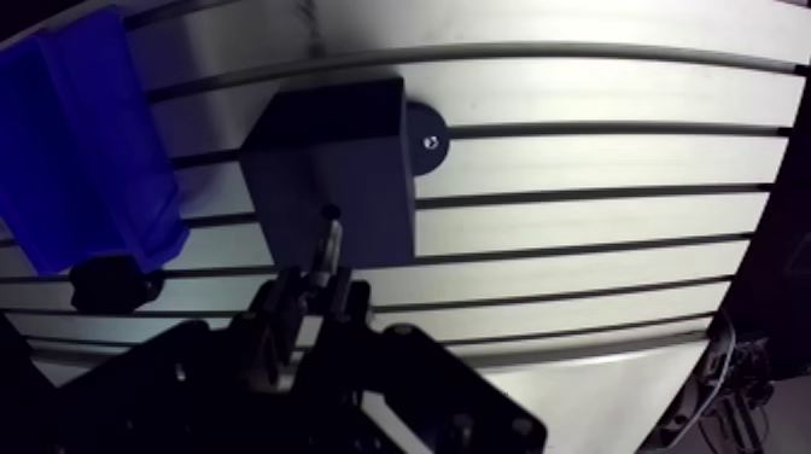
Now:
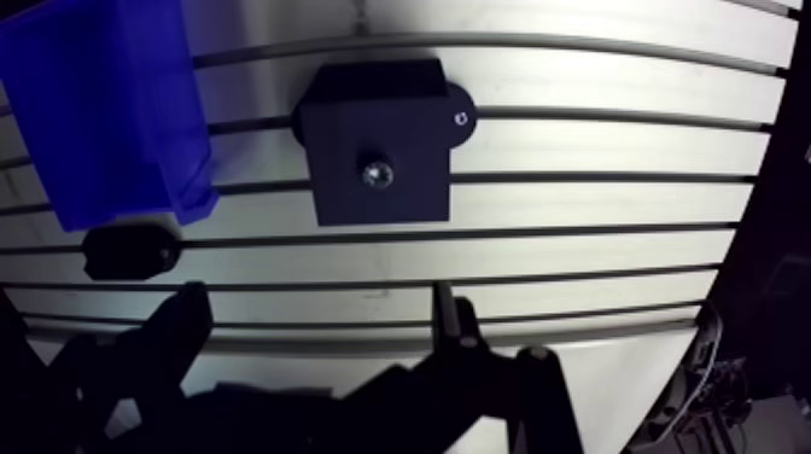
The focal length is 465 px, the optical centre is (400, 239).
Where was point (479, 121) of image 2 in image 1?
[453, 142]
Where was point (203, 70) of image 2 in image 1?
[161, 104]
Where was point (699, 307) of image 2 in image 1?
[710, 318]
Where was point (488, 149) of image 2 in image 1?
[465, 171]
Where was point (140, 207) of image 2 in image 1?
[113, 245]
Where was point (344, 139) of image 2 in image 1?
[292, 185]
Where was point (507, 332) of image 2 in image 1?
[499, 351]
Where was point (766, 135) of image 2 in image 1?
[784, 140]
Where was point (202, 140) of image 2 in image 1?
[165, 177]
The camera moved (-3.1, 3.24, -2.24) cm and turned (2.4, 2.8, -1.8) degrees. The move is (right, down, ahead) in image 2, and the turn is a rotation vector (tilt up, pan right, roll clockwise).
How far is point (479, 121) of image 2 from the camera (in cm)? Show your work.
Same point in image 1: (453, 142)
Lens distortion: small
Corrected for the turn = (453, 142) rotated by (-2.4, -2.8, 1.8) degrees = (432, 164)
Disparity in x = 432 - 479 = -47 px
Pixels from centre = 432 - 400 = 32 px
Depth = (focal length * move right - pixels from centre * move ahead) / disparity = (465 * (-3.1) - 32 * (-2.24)) / (-47) = (-1441.5 - (-71.68)) / (-47) = -1369.82 / (-47) = 29.1 cm
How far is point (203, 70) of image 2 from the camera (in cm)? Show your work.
Same point in image 1: (161, 104)
Lens distortion: too large to triangulate
Depth by eye ~ 27.0 cm
